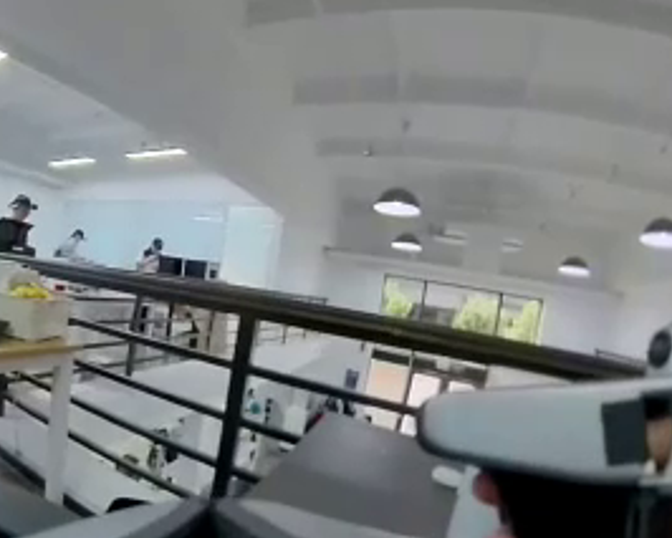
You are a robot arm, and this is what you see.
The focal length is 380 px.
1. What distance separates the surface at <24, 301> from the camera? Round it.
about 0.9 m
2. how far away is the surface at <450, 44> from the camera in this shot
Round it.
about 3.9 m
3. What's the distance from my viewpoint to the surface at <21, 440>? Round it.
about 1.3 m
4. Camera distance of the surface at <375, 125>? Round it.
about 5.6 m
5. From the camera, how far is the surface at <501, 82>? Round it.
about 4.4 m
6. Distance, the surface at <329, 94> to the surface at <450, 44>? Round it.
about 1.6 m
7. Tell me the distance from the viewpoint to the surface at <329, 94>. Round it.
about 4.9 m
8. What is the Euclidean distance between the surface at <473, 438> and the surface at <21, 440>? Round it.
about 2.1 m
